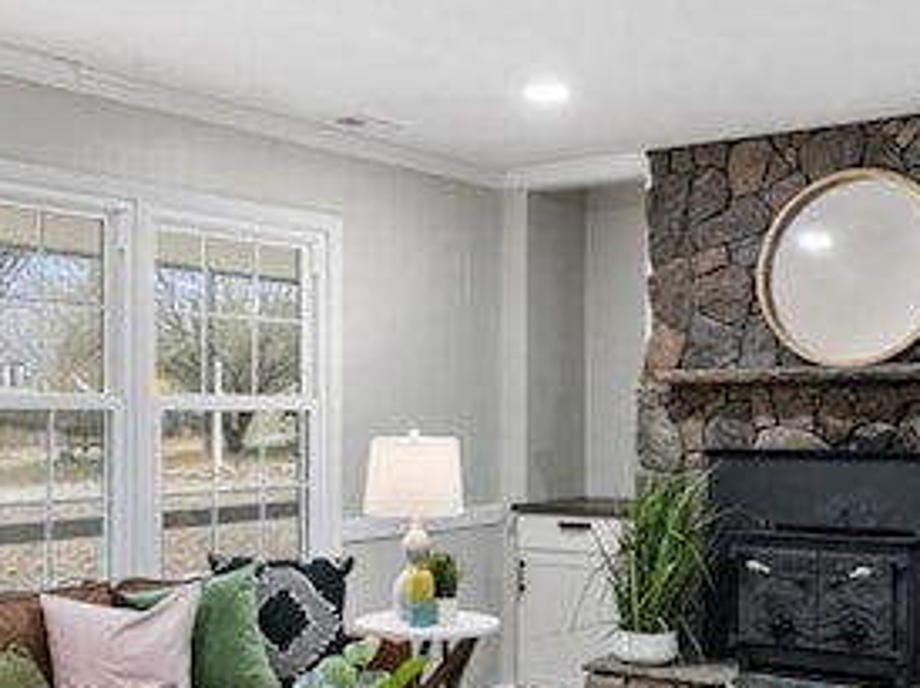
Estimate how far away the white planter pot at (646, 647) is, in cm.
530.9
